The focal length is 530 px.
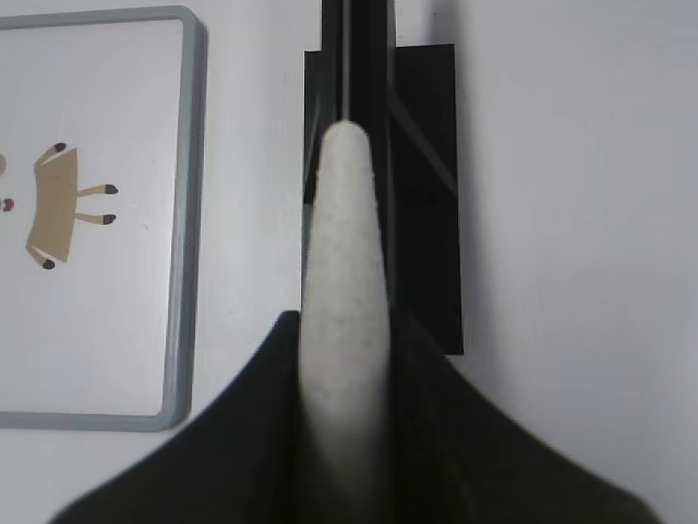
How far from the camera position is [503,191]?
0.27m

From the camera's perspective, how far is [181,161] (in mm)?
281

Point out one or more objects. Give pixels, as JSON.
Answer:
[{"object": "knife handle", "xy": [347, 251]}]

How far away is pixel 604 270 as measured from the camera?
0.26m

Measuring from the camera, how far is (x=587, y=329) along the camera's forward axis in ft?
0.83

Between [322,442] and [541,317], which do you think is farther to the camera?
[541,317]

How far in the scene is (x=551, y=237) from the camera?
261 mm

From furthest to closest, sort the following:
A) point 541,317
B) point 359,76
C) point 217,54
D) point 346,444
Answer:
point 217,54 > point 541,317 > point 359,76 > point 346,444

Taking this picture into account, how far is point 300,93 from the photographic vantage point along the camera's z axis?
28.5 cm

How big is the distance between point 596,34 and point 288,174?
0.17m

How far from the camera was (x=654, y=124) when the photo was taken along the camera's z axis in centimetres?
26.2

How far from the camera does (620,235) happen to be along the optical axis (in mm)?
257

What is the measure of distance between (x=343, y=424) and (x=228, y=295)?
0.19 metres

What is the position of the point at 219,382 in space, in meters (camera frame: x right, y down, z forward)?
(-0.066, 0.070, 0.269)

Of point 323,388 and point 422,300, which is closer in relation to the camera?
point 323,388

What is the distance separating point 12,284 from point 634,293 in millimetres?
311

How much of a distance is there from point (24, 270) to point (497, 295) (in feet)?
0.80

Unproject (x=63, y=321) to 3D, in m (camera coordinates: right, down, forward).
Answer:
(-0.147, 0.041, 0.276)
